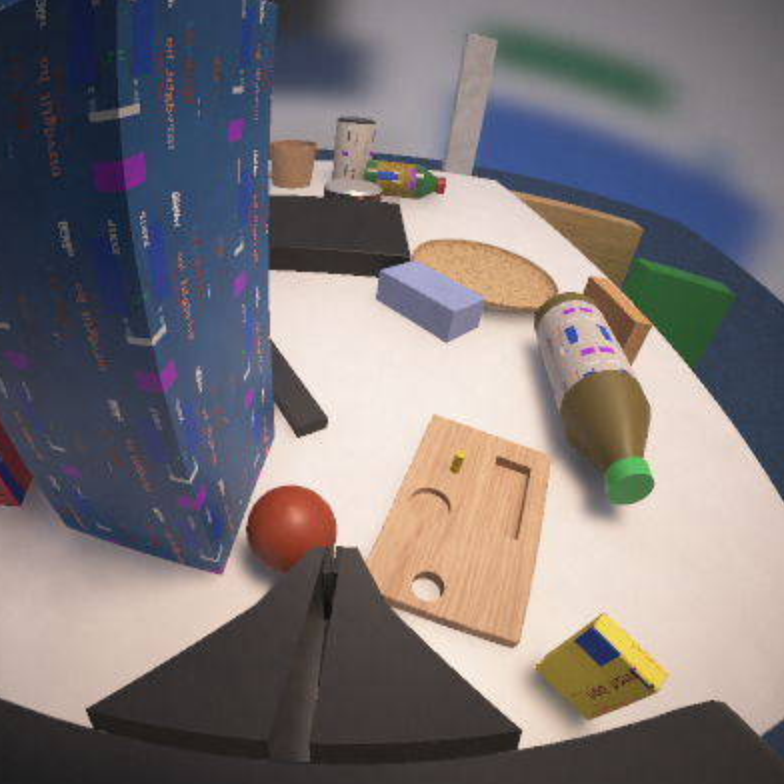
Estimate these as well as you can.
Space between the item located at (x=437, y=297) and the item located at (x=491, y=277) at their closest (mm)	6 mm
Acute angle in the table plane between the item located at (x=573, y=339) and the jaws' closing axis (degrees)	82°
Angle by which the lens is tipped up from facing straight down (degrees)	50°
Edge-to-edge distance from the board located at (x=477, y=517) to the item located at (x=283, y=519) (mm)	17 mm
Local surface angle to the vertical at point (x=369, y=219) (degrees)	90°
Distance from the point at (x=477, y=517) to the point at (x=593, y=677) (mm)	107 mm
